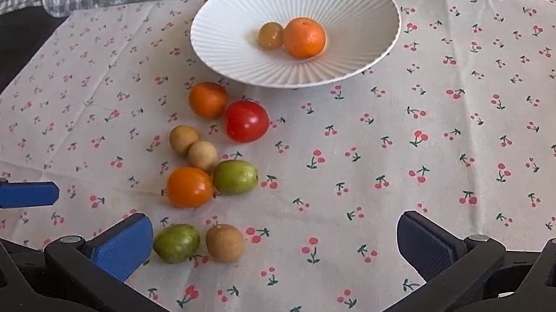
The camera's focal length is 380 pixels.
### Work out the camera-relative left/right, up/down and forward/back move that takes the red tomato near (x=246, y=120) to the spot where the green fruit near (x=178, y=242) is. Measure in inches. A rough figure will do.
2 inches left, 3 inches down, 2 inches back

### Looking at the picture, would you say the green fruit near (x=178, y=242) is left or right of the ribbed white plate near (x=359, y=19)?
left

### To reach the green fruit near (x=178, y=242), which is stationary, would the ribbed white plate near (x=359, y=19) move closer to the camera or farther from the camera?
closer

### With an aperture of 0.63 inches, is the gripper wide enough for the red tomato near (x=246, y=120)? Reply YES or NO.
NO

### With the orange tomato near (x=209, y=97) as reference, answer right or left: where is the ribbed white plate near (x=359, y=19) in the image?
right

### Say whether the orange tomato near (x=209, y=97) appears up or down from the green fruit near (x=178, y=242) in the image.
up

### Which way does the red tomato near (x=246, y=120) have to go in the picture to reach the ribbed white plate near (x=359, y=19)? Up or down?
up

